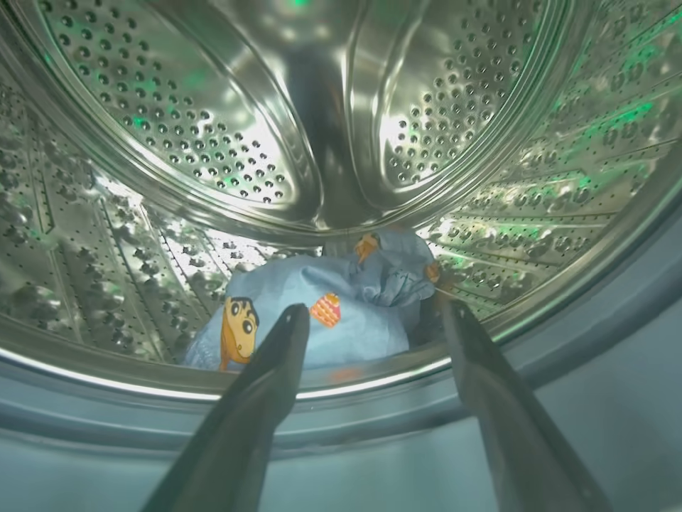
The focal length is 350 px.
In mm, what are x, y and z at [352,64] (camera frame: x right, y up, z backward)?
(11, 181, -337)

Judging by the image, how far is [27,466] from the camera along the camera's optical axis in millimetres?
136

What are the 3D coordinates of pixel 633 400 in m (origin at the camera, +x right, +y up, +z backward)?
(0.090, -0.045, -0.094)

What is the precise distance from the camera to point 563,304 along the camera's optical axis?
135mm

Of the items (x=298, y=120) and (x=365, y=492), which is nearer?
(x=365, y=492)

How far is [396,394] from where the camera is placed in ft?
0.562

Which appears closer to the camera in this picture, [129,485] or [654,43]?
[129,485]

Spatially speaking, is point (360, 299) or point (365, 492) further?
point (360, 299)

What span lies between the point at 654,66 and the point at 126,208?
0.468 metres

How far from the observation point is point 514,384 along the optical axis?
0.068 meters

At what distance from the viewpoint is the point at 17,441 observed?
5.54 inches

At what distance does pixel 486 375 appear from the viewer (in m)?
0.072

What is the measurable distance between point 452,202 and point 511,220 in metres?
0.090

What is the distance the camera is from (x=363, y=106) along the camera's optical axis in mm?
360

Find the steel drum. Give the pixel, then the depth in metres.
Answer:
[216,141], 0.399 metres

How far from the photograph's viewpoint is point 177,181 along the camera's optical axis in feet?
1.371

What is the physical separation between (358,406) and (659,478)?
0.124 meters

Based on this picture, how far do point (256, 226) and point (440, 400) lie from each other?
33.7cm
